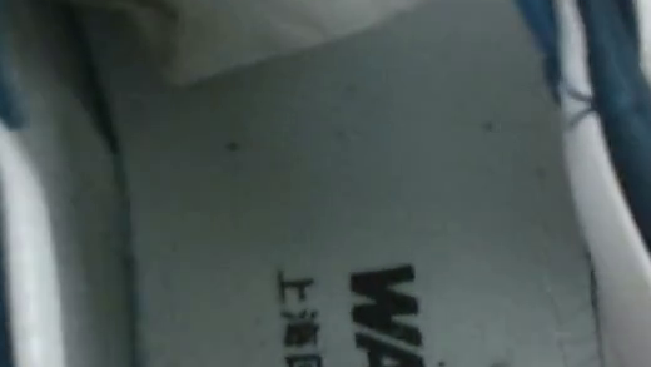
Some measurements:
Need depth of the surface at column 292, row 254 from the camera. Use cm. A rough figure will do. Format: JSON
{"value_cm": 15}
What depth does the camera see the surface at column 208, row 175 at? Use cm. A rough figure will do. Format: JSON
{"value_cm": 15}
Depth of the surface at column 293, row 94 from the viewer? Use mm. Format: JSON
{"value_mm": 154}
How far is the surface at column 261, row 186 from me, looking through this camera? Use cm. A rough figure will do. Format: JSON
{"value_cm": 15}
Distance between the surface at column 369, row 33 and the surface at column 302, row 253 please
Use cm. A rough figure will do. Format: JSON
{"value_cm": 3}
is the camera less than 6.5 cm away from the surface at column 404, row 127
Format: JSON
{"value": false}
